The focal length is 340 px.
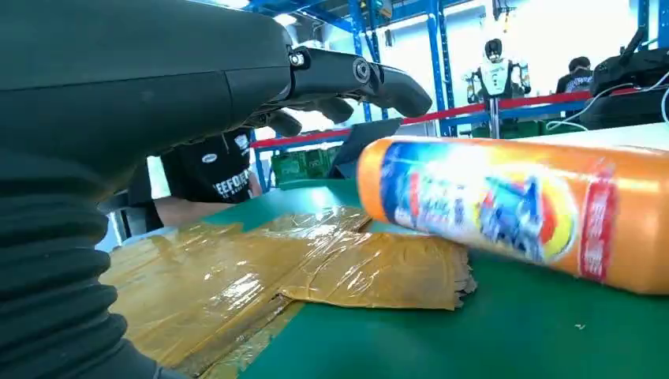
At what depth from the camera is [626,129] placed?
552mm

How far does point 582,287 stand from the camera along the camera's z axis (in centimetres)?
21.1

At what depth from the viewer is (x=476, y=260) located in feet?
0.87

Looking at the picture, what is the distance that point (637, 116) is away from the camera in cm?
57.3

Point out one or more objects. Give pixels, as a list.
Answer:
- sheet [237, 269]

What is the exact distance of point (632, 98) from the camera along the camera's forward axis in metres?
0.57

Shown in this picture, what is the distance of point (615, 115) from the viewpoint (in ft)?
1.96
